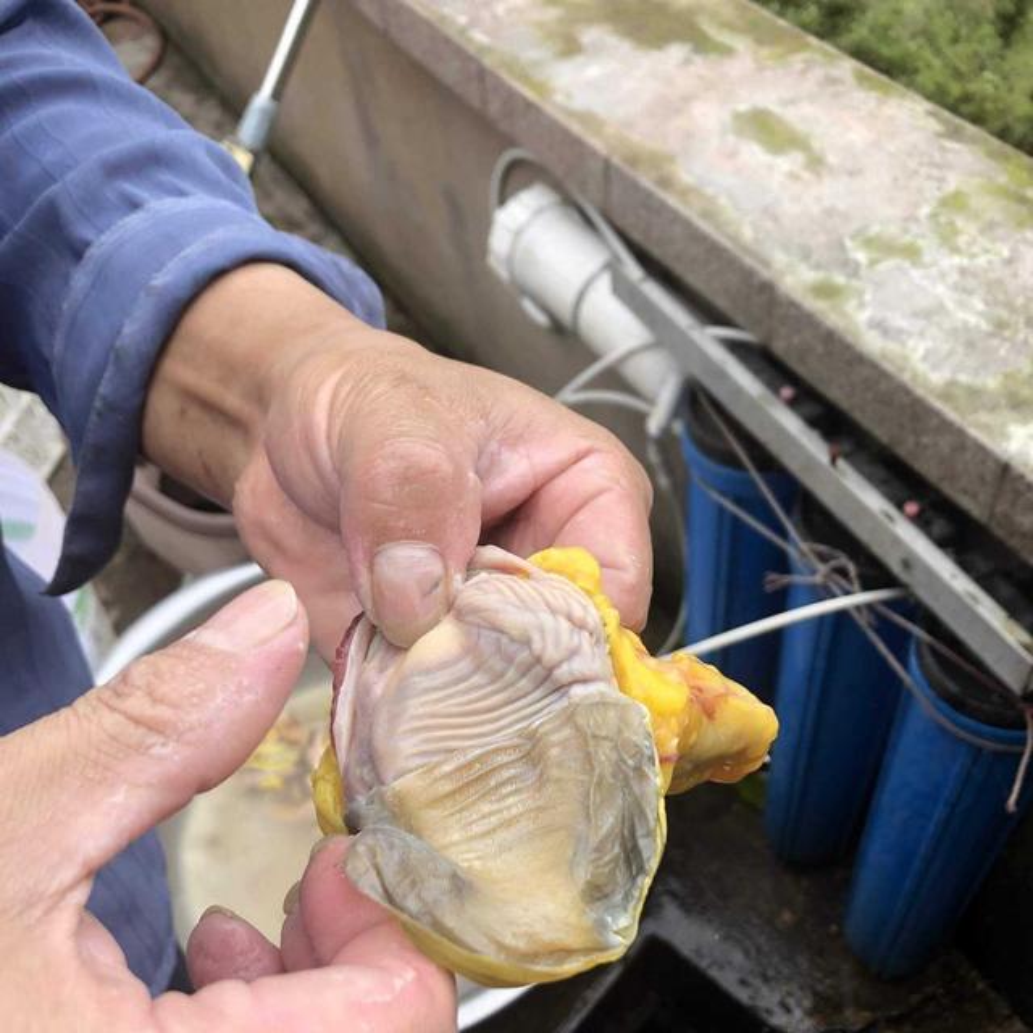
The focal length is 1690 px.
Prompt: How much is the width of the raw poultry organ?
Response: 82 millimeters

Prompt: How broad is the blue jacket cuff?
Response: 117 millimeters

